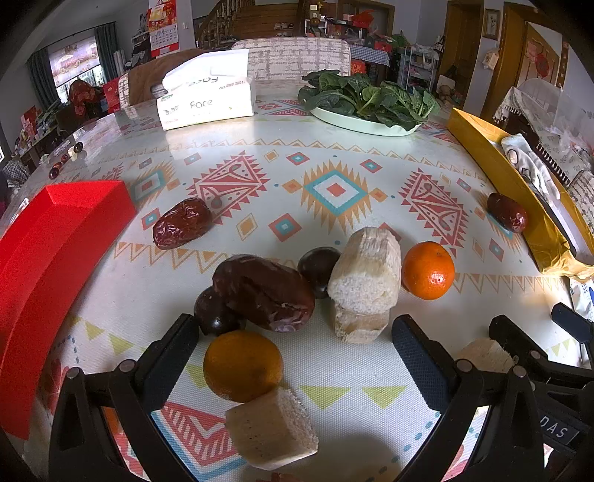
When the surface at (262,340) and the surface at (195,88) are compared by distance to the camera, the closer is the surface at (262,340).
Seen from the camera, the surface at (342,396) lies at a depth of 0.09 meters.
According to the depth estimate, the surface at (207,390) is 0.09 meters from the camera.
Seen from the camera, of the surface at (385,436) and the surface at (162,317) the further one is the surface at (162,317).
